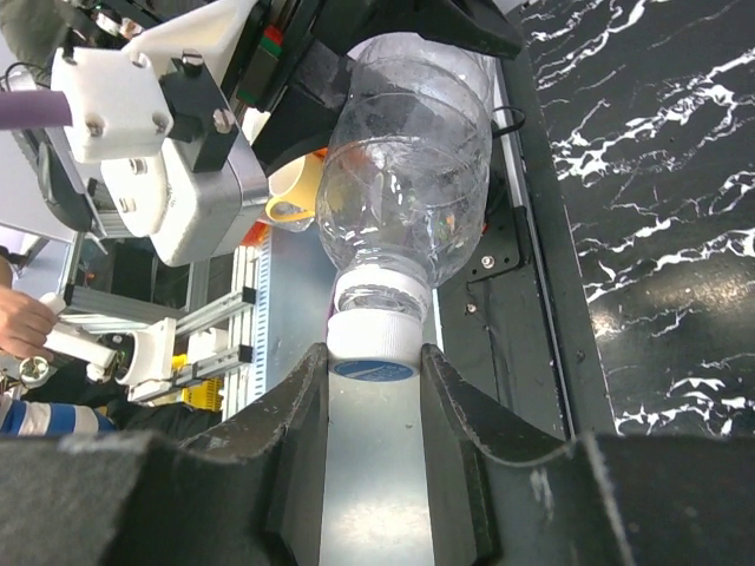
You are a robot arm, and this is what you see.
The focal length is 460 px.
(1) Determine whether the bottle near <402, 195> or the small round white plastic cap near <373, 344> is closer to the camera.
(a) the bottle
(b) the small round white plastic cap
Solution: (b)
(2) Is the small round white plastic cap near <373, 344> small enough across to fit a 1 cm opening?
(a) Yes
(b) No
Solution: (b)
